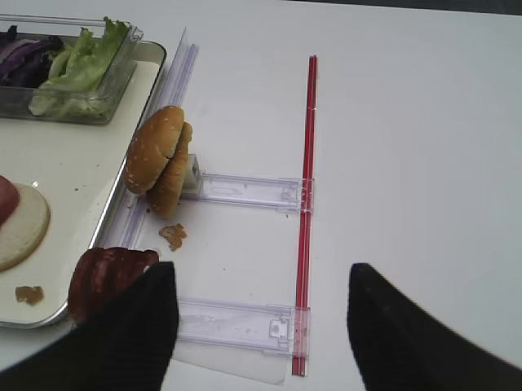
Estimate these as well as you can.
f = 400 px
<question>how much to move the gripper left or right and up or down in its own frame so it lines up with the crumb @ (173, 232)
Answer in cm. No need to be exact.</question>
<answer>left 8 centimeters, down 11 centimeters</answer>
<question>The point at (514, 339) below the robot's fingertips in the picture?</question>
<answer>yes</answer>
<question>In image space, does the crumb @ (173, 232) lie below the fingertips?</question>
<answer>no</answer>
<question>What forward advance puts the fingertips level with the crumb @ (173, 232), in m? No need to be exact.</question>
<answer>approximately 0.23 meters</answer>
